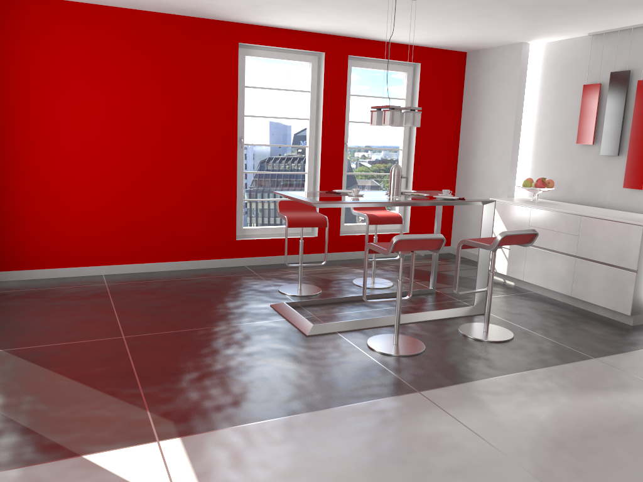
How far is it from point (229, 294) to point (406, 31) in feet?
10.8

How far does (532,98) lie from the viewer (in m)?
6.39

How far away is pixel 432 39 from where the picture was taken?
6311mm

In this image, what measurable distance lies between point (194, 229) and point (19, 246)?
167 cm

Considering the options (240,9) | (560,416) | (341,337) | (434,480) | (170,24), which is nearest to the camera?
(434,480)

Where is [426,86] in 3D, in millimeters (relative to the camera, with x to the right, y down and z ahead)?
(1295, -1917, 6895)

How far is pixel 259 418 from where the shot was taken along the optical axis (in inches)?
115

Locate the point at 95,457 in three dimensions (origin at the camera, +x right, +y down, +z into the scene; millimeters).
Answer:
(-1020, 975, 2509)

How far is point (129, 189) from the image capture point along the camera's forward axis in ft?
18.5

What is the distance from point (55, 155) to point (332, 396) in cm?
374

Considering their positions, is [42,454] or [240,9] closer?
[42,454]

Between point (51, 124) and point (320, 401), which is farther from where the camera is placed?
point (51, 124)

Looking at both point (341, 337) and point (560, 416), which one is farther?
point (341, 337)

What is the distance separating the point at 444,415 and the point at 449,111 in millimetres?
4945

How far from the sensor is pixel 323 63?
6.30 meters

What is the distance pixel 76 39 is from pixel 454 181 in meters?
4.71

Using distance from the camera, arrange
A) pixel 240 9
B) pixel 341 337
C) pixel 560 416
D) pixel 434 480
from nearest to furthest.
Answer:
pixel 434 480
pixel 560 416
pixel 341 337
pixel 240 9

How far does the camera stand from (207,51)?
18.7 ft

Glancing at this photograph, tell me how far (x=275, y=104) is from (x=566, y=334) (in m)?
3.82

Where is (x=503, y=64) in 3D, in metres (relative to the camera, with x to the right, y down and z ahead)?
(2.12, -2.06, 6.50)

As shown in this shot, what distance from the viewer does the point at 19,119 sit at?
511 centimetres

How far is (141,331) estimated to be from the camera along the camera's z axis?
4.10 m

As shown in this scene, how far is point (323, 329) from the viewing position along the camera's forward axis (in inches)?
166
